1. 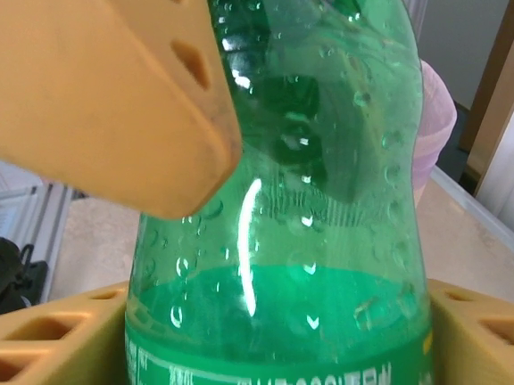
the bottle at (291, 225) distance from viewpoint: 6.4 centimeters
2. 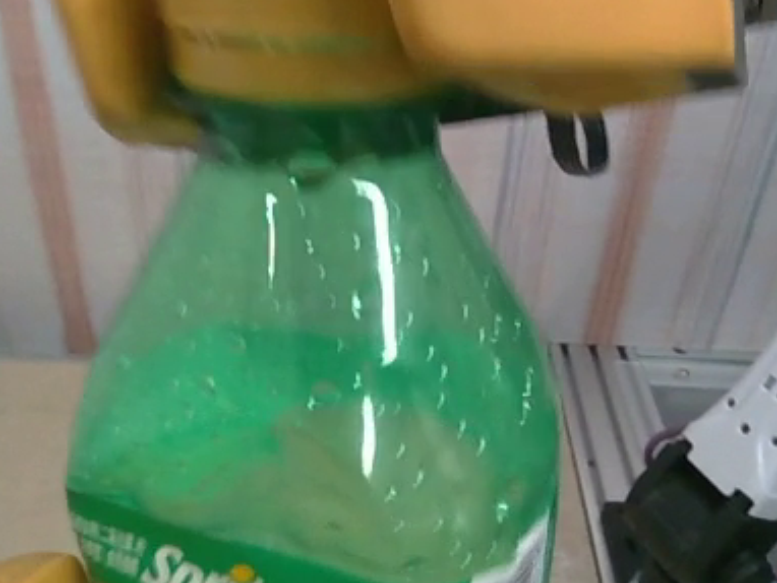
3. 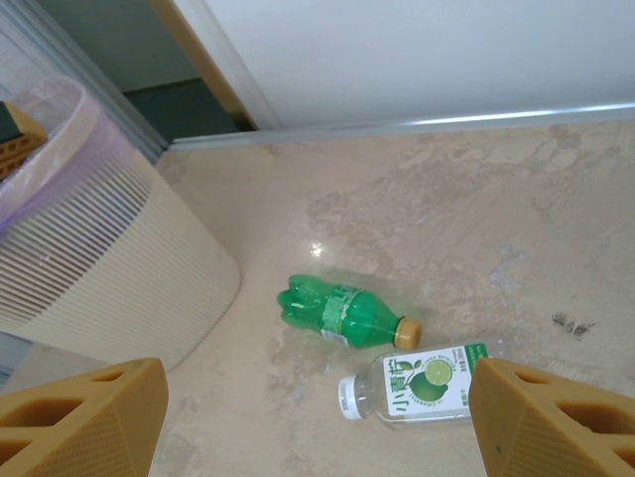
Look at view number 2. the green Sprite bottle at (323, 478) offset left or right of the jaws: left by 1.2 centimeters
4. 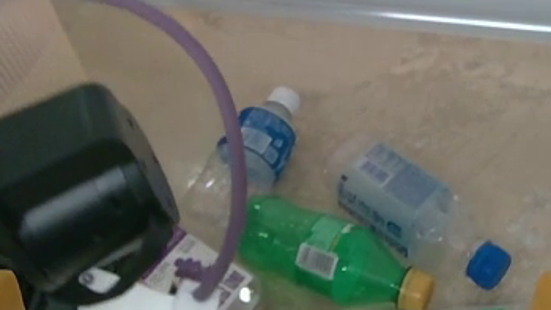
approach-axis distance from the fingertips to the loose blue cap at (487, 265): 27.0 centimeters
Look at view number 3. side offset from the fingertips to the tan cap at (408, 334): right by 8.5 centimeters
